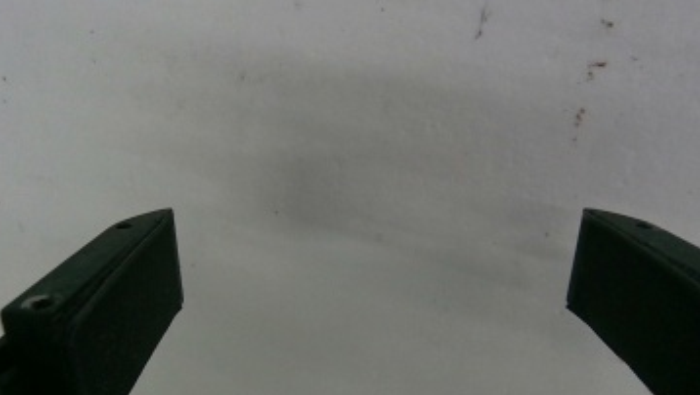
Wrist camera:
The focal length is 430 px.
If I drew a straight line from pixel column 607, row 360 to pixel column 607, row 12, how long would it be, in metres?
approx 0.085 m
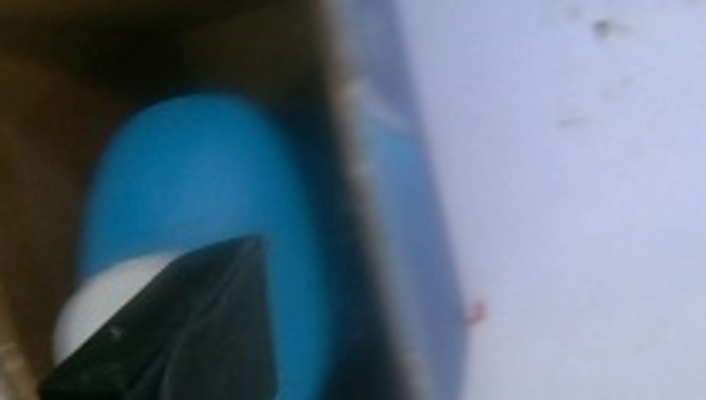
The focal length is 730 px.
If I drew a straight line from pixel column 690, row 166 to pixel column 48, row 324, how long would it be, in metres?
approx 0.249 m
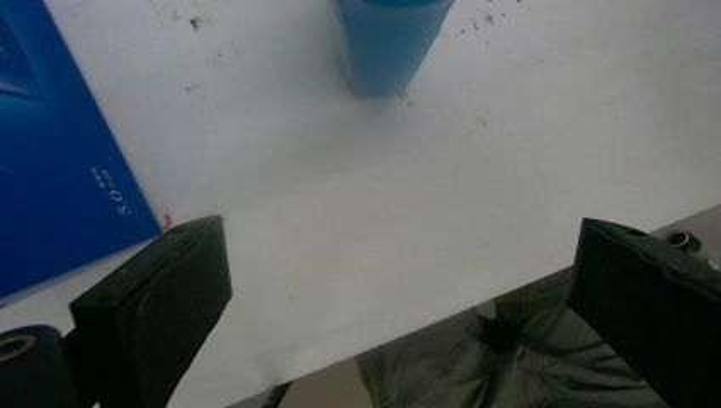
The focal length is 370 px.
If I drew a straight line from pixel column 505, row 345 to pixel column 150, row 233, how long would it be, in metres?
approx 0.368 m
